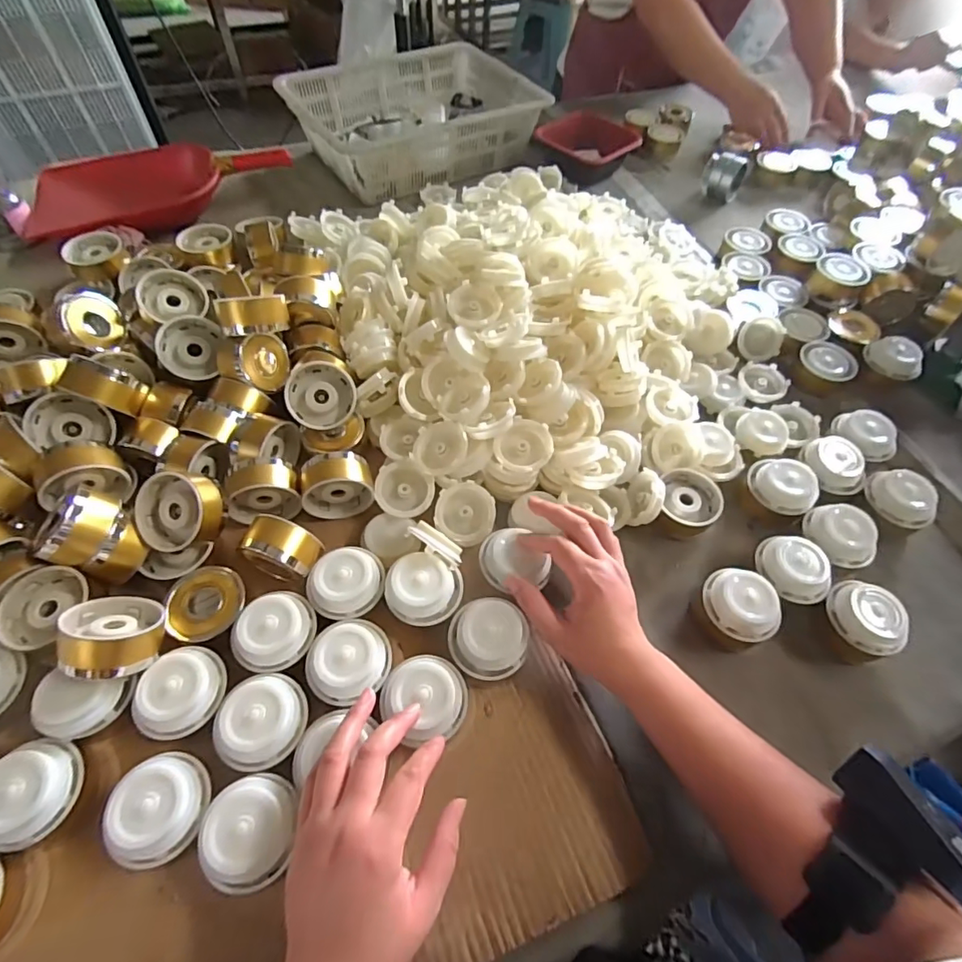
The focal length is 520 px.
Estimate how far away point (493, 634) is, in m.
0.420
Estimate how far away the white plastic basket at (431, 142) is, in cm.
89.0
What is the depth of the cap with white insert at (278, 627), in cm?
42.0
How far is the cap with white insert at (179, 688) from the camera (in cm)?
39.4
